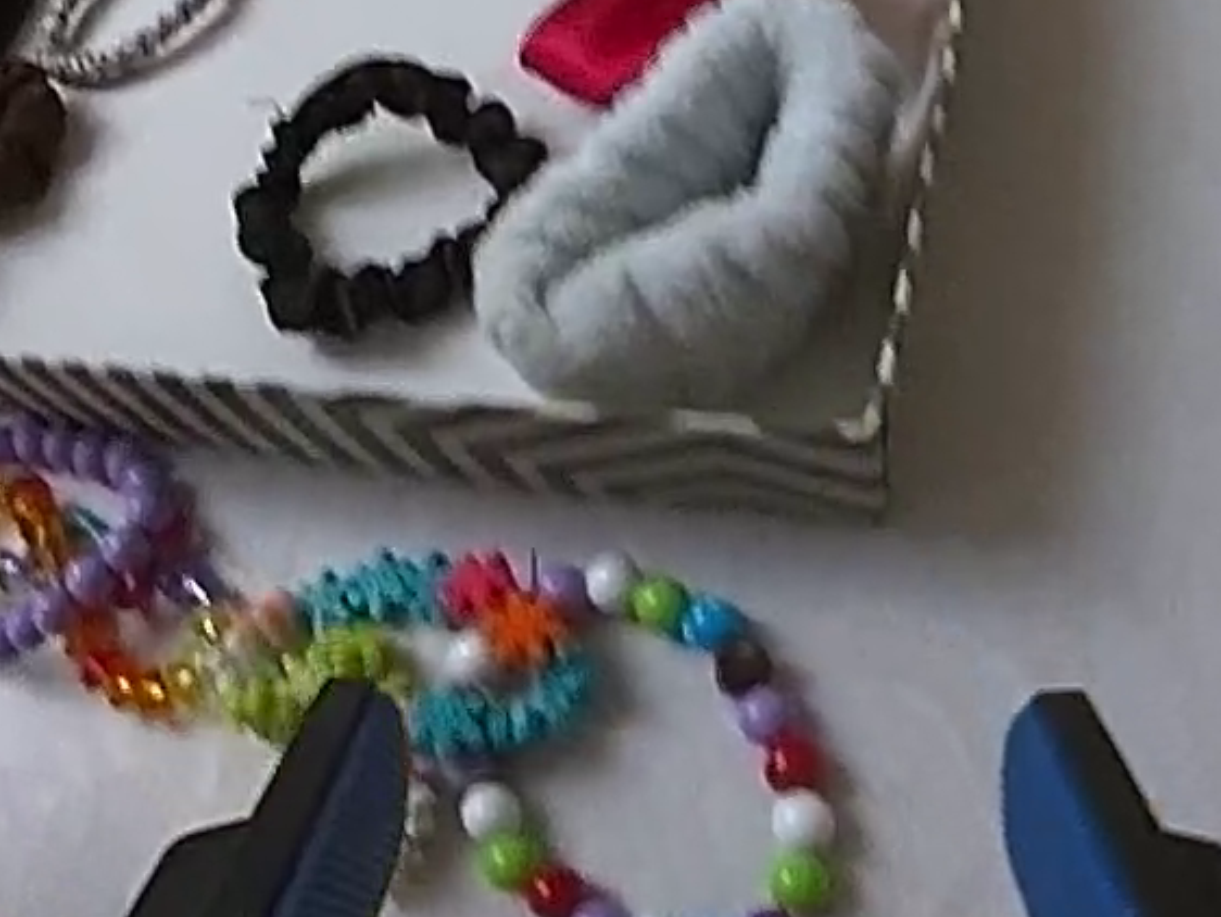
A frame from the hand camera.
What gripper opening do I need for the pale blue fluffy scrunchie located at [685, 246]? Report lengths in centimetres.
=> approx. 4.8cm
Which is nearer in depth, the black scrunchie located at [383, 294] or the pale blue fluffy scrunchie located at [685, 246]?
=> the pale blue fluffy scrunchie
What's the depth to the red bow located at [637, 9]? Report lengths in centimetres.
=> approx. 26.4cm
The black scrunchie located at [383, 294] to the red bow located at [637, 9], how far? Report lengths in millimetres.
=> approx. 77mm
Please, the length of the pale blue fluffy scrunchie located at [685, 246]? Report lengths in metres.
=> approx. 0.078m
